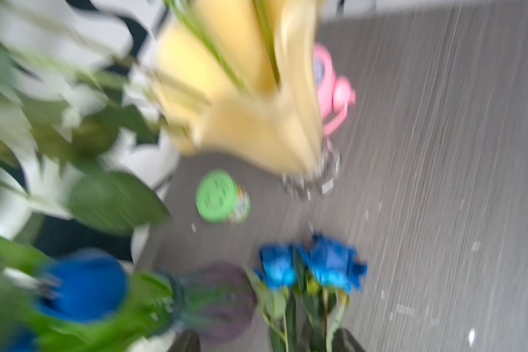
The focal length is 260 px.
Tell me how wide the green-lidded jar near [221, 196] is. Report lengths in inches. 3.1 in
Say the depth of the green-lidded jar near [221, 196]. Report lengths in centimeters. 36.8 cm
